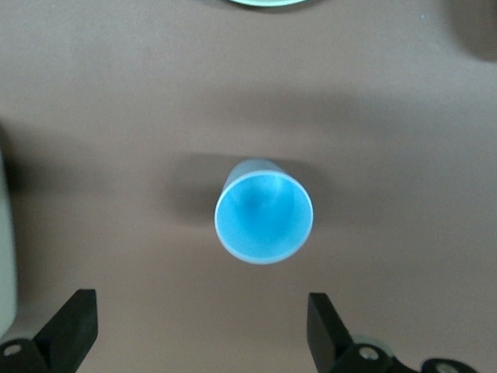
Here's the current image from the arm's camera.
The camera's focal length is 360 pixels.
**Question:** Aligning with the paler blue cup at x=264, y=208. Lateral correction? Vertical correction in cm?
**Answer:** Relative to where the gripper currently aims, the paler blue cup at x=264, y=208 lies 4.9 cm to the right and 1.2 cm up.

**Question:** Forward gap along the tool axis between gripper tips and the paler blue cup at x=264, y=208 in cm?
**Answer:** The approach-axis offset between the TCP and the paler blue cup at x=264, y=208 is 19.8 cm.

